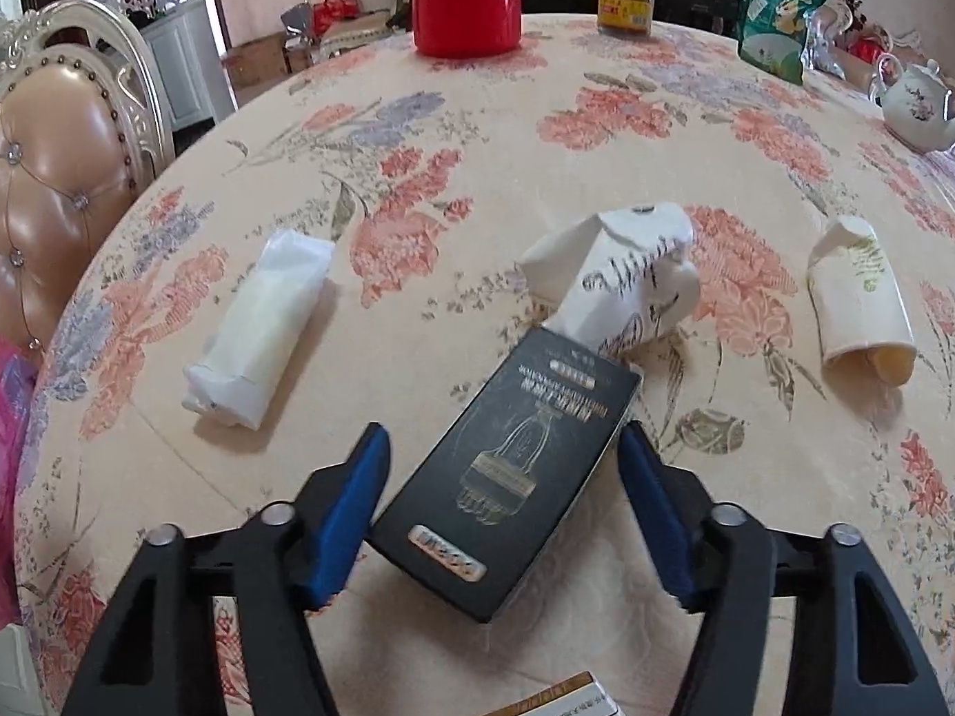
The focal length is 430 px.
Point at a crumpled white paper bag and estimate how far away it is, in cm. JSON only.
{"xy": [626, 276], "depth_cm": 14.2}
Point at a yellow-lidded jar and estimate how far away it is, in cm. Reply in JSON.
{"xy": [626, 5], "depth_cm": 49.1}
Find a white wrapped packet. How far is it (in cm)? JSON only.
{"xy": [263, 324], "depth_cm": 15.6}
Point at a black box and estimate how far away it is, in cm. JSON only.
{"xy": [503, 464], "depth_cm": 10.6}
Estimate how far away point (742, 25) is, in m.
0.500
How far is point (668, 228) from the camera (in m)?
0.151
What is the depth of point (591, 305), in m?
0.141
